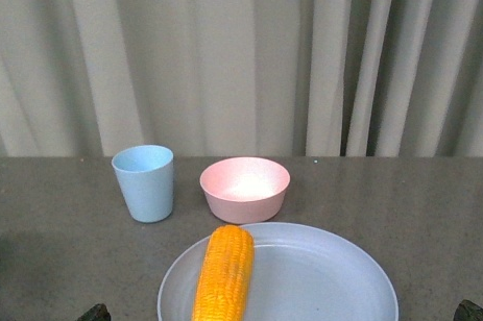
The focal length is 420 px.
When the plate at column 319, row 311 is dragged toward the photo's centre, which side of it leads, right or left?
Left
In an upside-down mirrored copy of this picture, flipped only top to bottom, which half holds the part of the plate at column 319, row 311: right or left?
Right
